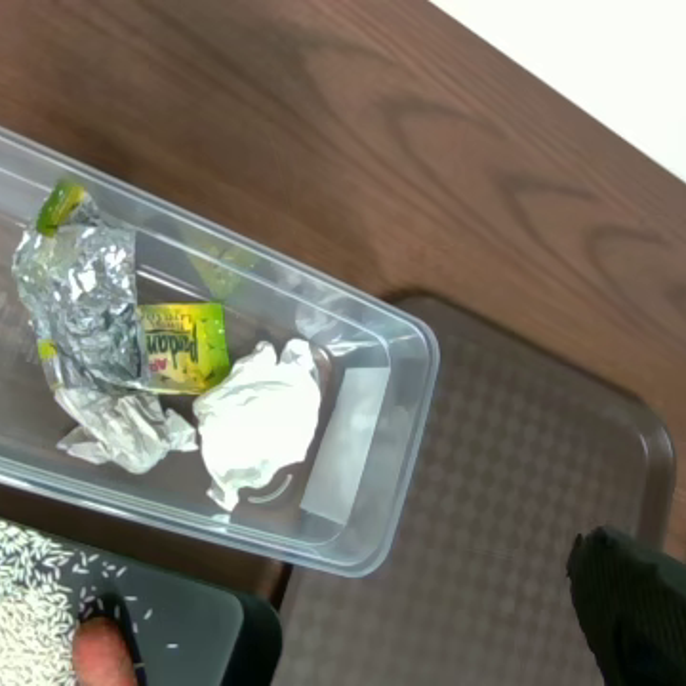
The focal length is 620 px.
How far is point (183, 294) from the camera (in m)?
0.37
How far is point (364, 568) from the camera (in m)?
0.30
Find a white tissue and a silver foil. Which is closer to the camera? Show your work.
White tissue: pixel (256, 412), depth ≈ 35.2 cm
Silver foil: pixel (73, 267), depth ≈ 27.4 cm
Depths: 27.4 < 35.2
Closer: silver foil
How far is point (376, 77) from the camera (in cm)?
44.3
